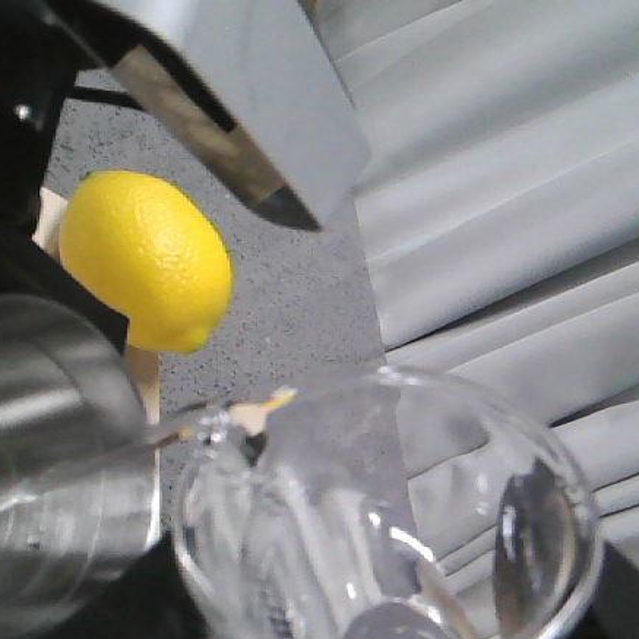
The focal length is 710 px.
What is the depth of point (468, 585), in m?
0.09
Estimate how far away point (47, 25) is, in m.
0.13
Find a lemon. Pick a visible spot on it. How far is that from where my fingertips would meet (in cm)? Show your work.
Where the fingertips would meet: pixel (386, 530), depth ≈ 11.7 cm
Lemon: pixel (138, 242), depth ≈ 29.2 cm
Forward = object depth − fingertip depth = 29.2 − 11.7 = 17.5 cm
Right of the fingertips ≈ -10.0 cm
Down from the fingertips ≈ -7.0 cm
Distance = √(forward² + right² + down²) = √(17.5² + (-10.0)² + (-7.0)²) = 21.3 cm
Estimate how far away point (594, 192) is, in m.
0.63
